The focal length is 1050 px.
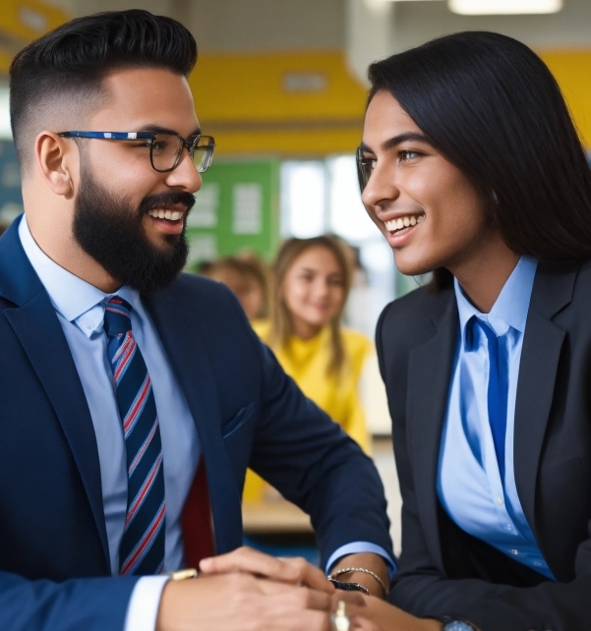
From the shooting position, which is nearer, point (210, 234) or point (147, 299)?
point (147, 299)

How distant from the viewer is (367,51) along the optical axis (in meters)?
7.21

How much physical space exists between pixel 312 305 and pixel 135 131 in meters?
2.83

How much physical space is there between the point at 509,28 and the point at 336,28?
6.29 feet

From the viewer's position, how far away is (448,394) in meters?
1.77

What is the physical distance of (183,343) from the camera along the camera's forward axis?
1.95m

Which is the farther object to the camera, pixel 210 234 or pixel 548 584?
pixel 210 234

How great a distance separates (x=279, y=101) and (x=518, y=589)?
10.2 m

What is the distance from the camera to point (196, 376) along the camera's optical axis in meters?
1.92

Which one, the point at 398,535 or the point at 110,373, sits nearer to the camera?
the point at 110,373

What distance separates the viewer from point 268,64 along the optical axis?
11387mm

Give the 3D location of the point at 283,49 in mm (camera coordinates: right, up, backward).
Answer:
(-129, 2891, -11376)

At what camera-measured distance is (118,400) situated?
5.84 ft

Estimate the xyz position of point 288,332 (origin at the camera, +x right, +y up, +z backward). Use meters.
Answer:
(-0.03, -0.08, -4.69)

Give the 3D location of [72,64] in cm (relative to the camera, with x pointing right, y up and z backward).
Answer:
(-41, 46, -189)

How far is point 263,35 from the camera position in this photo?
11.5 m

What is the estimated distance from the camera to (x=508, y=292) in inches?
67.4

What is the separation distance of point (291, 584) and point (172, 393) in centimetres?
62

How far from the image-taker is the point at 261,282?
244 inches

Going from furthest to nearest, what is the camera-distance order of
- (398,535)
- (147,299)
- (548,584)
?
1. (398,535)
2. (147,299)
3. (548,584)

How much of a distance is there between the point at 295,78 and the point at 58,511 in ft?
33.1

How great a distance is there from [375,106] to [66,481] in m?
0.80

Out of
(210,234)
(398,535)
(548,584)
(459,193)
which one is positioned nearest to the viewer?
(548,584)
